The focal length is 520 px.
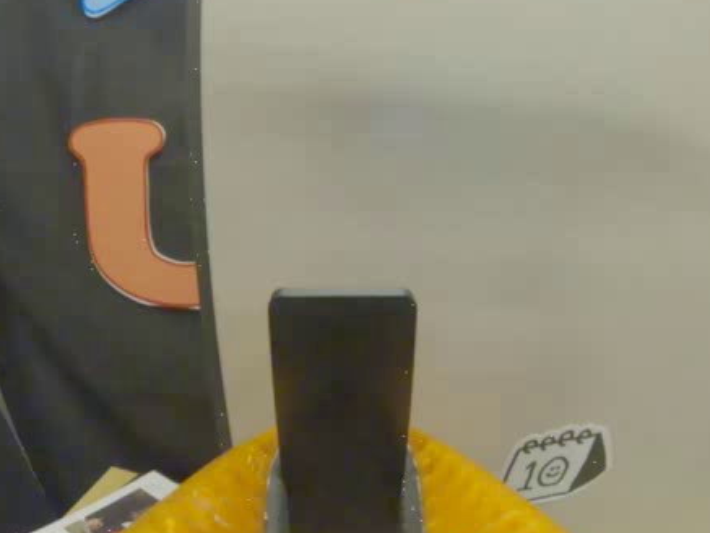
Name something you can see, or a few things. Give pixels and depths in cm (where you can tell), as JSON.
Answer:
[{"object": "pale shoe cabinet door", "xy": [579, 176]}, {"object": "white printed card", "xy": [91, 515], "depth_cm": 50.9}, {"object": "dark upright handle", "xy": [343, 421], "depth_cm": 10.9}]

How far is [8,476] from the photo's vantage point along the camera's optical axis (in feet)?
2.375

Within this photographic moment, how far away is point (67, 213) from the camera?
666 mm

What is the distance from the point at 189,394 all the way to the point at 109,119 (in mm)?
464

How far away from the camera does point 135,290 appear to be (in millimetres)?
689

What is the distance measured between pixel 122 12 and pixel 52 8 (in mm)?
128

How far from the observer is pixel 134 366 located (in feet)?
2.351

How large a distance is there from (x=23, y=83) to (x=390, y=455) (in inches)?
31.25

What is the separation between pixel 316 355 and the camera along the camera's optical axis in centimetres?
10.6

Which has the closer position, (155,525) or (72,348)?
(155,525)

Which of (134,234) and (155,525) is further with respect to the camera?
(134,234)

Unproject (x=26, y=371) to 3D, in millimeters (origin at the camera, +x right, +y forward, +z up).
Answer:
(-549, 743, -215)

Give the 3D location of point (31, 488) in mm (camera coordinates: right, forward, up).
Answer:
(-601, 764, -500)

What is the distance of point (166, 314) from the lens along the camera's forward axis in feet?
2.282

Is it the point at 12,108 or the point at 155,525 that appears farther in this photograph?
the point at 12,108

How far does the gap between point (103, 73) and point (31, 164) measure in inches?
7.41

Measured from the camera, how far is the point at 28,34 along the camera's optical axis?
59.8 cm

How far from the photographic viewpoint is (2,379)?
0.753 metres
